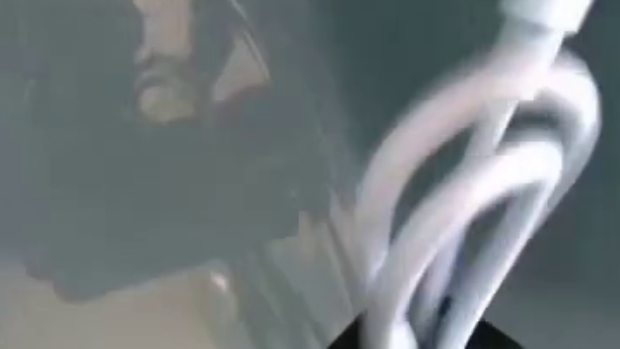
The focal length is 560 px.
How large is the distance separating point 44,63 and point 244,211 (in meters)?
0.052

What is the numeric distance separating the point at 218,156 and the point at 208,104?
1.2cm

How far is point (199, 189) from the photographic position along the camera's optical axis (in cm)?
13.2

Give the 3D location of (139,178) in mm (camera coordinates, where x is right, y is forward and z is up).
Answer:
(-37, 126, -1)

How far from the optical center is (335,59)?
0.459 ft

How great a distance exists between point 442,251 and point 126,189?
3.02 inches

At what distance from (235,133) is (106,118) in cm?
2.8

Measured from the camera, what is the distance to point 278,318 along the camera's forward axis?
0.480ft

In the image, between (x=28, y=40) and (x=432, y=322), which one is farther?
(x=28, y=40)

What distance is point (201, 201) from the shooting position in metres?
0.133

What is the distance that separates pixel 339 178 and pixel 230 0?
0.163 feet

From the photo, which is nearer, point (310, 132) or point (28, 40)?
point (28, 40)

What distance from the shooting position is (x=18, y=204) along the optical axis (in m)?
0.118

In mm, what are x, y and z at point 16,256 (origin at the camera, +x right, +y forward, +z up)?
(-60, 119, -17)

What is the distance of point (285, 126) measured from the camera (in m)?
0.138

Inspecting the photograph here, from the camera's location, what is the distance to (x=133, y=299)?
13.0 cm

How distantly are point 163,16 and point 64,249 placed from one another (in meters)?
0.053

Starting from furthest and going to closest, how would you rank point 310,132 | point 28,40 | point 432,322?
point 310,132 > point 28,40 > point 432,322

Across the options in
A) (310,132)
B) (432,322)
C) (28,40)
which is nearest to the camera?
(432,322)

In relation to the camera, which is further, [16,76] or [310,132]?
[310,132]

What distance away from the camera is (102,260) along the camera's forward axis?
12.6cm

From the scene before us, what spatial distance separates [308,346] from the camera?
152 mm

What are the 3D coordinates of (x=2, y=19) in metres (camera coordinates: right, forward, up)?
(-0.057, 0.111, 0.028)
